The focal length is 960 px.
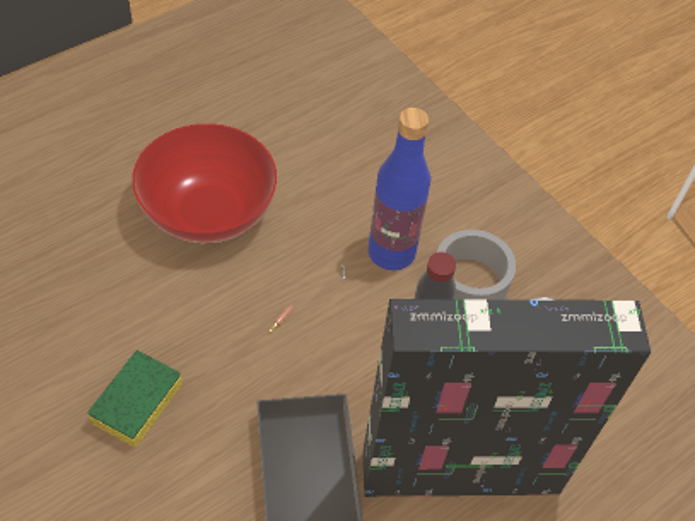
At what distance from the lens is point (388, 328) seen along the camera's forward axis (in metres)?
0.790

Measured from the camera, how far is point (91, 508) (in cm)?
97.5

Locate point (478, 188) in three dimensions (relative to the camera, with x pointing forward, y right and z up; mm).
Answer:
(1257, 171, 93)

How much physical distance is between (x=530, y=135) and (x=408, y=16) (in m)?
0.519

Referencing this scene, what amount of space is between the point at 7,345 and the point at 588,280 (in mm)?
689

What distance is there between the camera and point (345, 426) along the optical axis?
104.1 centimetres

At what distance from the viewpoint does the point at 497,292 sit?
110.7cm

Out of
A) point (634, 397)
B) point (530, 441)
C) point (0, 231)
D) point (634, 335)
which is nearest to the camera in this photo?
point (634, 335)

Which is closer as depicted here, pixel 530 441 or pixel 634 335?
pixel 634 335

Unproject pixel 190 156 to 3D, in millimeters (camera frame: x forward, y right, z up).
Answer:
(1225, -198, 131)

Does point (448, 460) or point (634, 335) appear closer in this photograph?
point (634, 335)

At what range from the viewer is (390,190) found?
1061 mm

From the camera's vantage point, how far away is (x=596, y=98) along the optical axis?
8.360 ft

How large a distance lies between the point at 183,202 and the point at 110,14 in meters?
1.494

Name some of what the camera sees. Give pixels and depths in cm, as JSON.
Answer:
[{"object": "sponge", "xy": [135, 398], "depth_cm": 102.0}, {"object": "box", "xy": [496, 393], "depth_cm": 81.9}, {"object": "bowl", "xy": [205, 181], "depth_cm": 122.9}, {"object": "tray", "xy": [308, 468], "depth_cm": 101.1}]

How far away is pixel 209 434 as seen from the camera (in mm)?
1031

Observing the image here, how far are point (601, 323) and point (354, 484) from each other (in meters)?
0.343

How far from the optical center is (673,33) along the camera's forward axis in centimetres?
271.8
